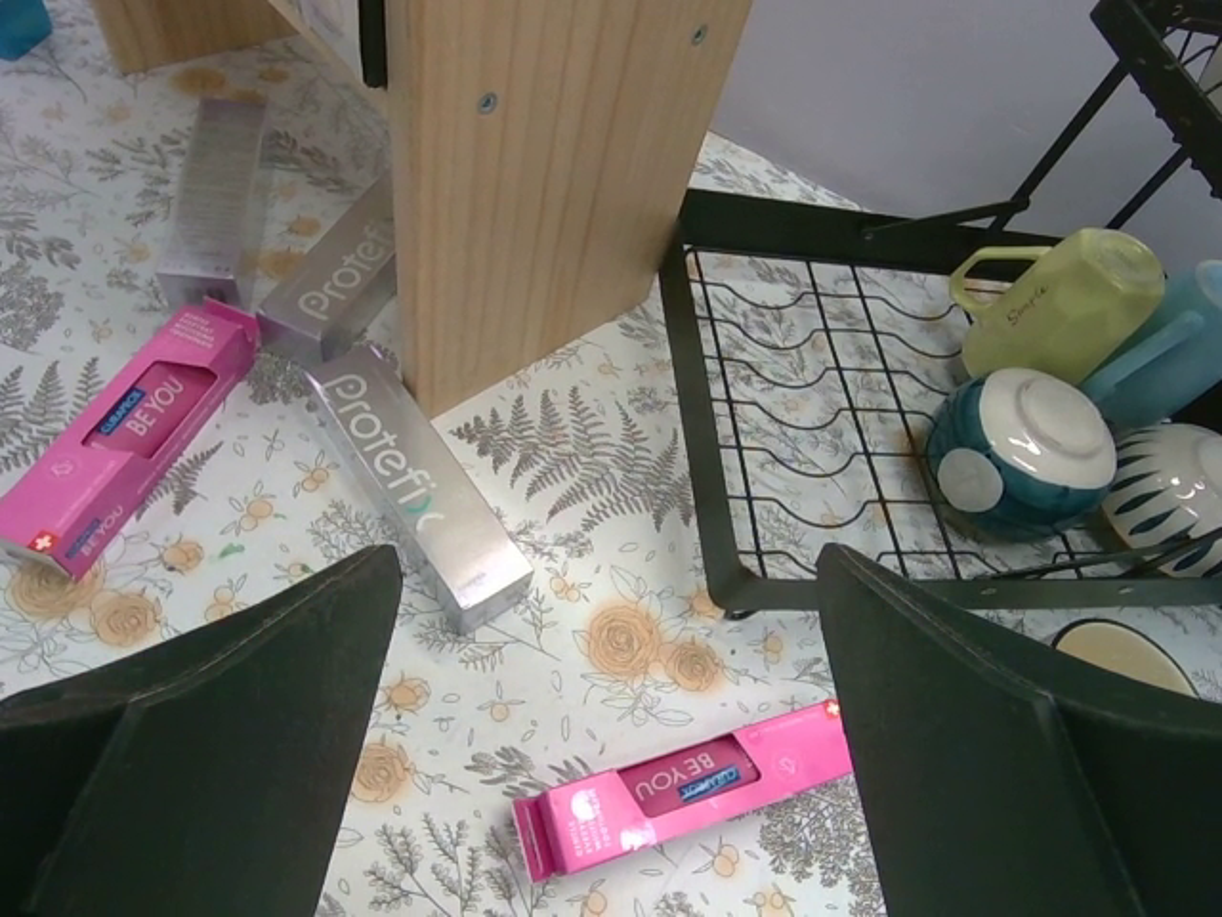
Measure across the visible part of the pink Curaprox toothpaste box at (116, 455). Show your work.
True size ≈ 17.2 cm
Edges: (20, 559), (247, 316)
Apparent size = √((247 - 20)² + (559 - 316)²) = 333 px
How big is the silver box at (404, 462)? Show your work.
True size ≈ 17.0 cm
Edges: (337, 359), (501, 610)
Apparent size = √((501 - 337)² + (610 - 359)²) = 300 px
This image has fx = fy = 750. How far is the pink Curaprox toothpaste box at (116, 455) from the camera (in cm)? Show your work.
Distance = focal length × true size / apparent size = 750 × 17.2 / 333 = 38.7 cm
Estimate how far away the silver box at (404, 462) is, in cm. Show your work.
Distance = focal length × true size / apparent size = 750 × 17.0 / 300 = 42.5 cm
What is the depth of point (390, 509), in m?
0.398
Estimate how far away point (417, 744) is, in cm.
36.7
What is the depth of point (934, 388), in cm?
53.9
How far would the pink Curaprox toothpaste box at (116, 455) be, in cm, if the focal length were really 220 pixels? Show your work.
Distance = focal length × true size / apparent size = 220 × 17.2 / 333 = 11.4 cm
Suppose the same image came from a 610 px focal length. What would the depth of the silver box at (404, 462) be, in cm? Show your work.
Distance = focal length × true size / apparent size = 610 × 17.0 / 300 = 34.6 cm
